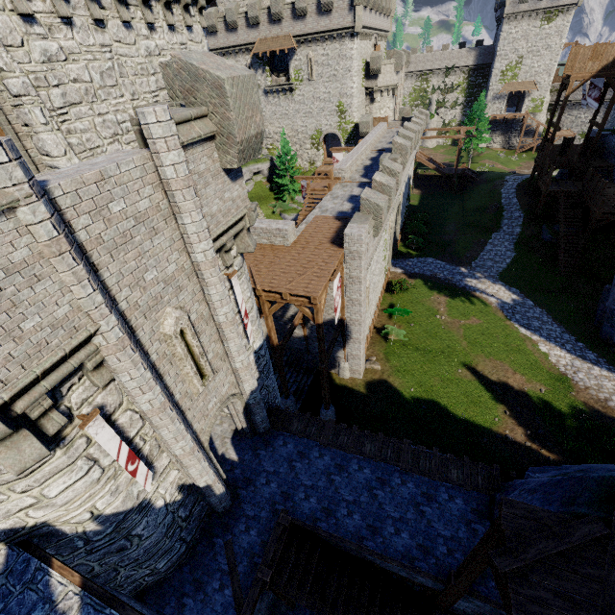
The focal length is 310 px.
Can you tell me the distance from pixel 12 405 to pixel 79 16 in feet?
32.9

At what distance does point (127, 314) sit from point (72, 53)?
7.58 metres

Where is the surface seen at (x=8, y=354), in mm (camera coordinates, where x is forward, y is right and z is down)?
(4109, -4000, 623)

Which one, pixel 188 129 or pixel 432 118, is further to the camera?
pixel 432 118

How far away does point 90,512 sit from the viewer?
634cm

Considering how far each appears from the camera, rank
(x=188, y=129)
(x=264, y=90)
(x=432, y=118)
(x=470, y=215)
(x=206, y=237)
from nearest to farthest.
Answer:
(x=188, y=129)
(x=206, y=237)
(x=470, y=215)
(x=264, y=90)
(x=432, y=118)

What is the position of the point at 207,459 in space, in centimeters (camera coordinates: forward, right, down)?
(877, -287, 435)

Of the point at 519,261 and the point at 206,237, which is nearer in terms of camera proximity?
the point at 206,237

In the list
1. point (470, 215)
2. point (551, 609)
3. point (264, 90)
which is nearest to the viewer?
point (551, 609)

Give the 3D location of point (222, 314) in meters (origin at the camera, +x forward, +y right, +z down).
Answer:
(8.55, -2.37, 0.20)

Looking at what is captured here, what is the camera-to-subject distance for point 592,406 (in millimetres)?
17844

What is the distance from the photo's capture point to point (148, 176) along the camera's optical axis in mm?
6199

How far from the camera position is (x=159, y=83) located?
420 inches

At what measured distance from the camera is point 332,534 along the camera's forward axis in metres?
9.54

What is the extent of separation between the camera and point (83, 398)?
18.6 feet

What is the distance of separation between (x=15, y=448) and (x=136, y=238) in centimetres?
392

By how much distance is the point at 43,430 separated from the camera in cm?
496

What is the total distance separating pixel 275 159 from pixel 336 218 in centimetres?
2808

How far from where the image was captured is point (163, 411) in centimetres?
681

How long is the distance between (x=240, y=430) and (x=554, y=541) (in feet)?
32.5

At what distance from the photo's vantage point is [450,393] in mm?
19672

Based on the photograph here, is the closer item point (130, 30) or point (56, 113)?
point (56, 113)

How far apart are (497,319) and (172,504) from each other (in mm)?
25427
